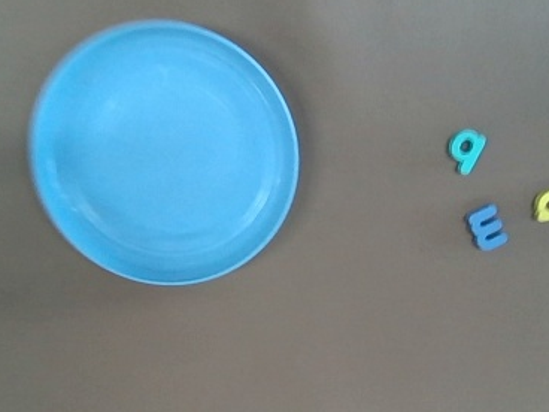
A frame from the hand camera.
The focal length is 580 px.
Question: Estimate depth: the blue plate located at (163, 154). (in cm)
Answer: 45.2 cm

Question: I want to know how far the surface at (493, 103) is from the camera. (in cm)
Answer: 46.3 cm

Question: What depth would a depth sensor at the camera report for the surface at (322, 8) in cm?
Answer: 43.6 cm

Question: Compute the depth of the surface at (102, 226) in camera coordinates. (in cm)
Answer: 45.9 cm

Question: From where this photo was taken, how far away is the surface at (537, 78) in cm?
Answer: 46.0 cm

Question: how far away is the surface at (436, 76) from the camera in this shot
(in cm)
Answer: 45.5 cm

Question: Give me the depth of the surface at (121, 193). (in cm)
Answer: 45.7 cm

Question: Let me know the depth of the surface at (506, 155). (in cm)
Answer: 47.5 cm

